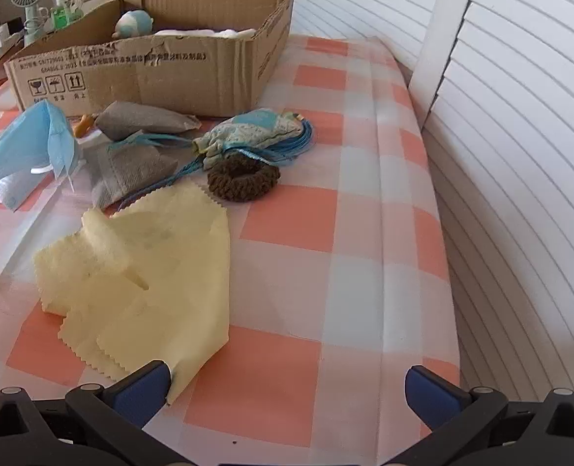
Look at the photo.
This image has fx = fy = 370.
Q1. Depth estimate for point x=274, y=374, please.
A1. about 15.9 cm

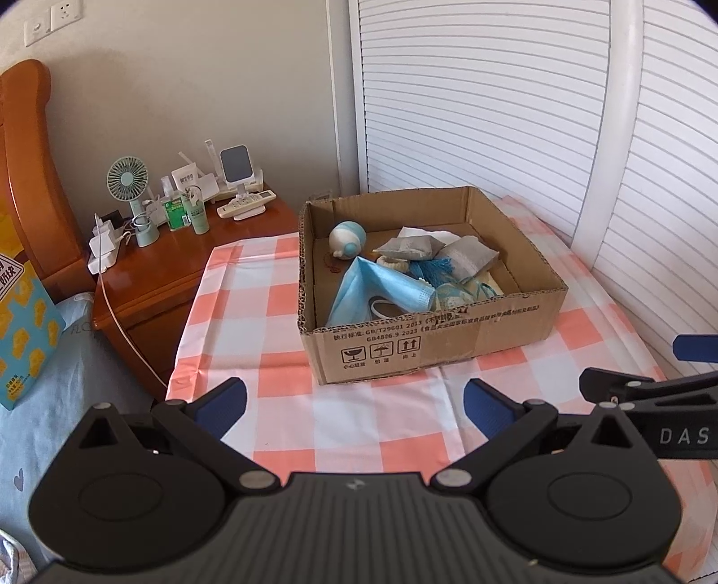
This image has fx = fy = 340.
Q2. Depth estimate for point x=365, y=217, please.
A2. about 45.9 cm

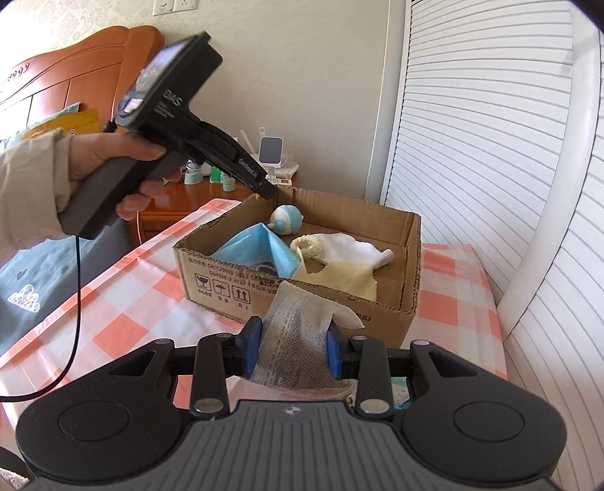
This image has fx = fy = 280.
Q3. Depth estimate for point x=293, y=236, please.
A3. about 43.5 cm

